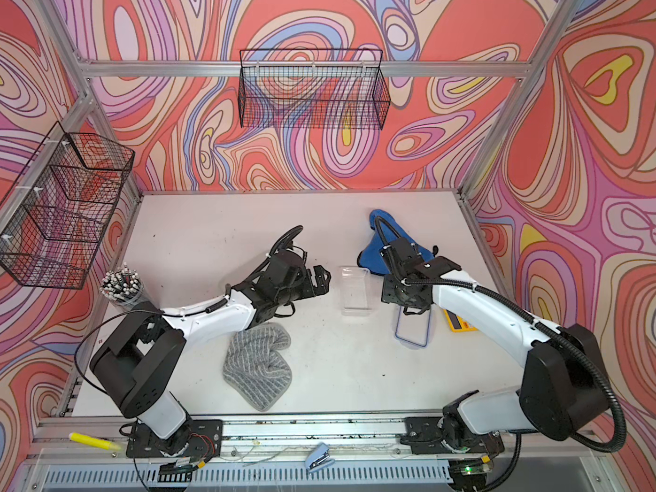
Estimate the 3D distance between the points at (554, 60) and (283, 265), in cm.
85.3
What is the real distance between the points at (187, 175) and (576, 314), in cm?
115.5
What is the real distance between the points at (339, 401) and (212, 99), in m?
0.87
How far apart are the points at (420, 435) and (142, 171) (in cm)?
110.3
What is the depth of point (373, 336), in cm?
89.9
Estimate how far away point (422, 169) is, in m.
1.20
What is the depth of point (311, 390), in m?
0.82
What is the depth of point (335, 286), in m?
1.00
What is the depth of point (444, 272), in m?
0.60
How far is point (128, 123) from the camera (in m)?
1.04
